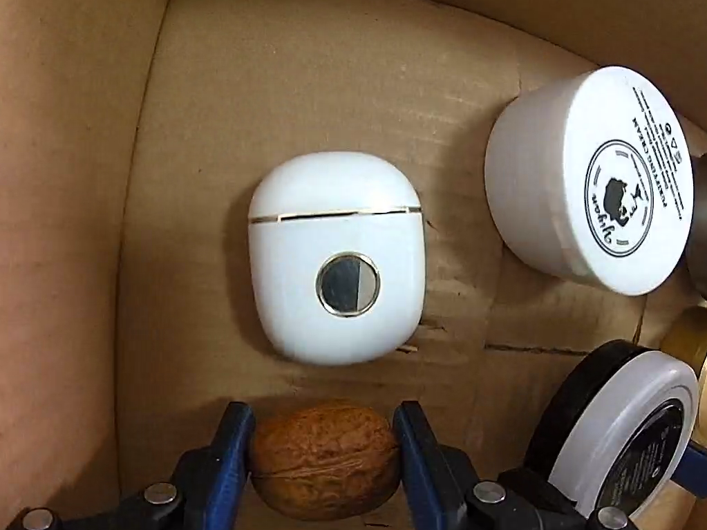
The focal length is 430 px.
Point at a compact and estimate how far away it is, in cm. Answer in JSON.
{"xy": [623, 440], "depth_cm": 8.8}
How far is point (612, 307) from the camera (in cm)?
13.8
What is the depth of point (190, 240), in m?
0.117
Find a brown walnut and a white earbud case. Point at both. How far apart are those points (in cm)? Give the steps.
Brown walnut: pixel (323, 461), depth ~ 9.3 cm
White earbud case: pixel (336, 274), depth ~ 9.9 cm
Gap in the image plane ~ 4.3 cm
Depth gap = 9.9 - 9.3 = 0.6 cm
Straight-line distance = sqrt(gap in the image plane**2 + depth gap**2) = sqrt(4.3**2 + 0.6**2) = 4.3 cm
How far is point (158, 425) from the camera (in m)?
0.124
